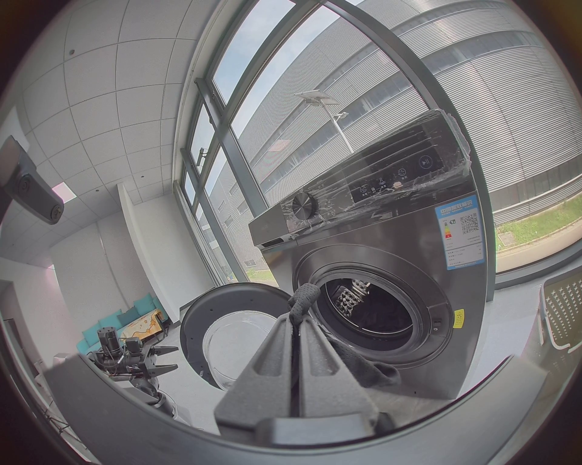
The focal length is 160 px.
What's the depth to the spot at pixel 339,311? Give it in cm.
53.2
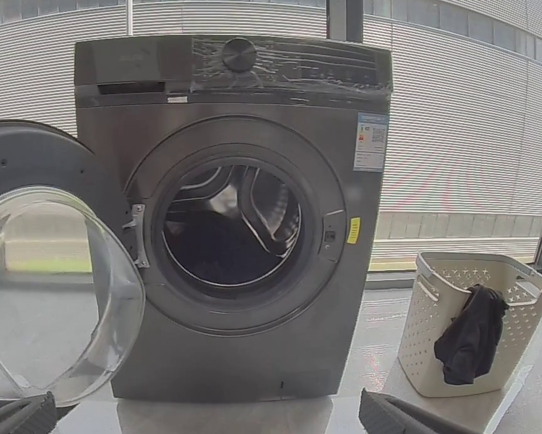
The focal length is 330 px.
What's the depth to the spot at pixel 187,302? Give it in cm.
65.3
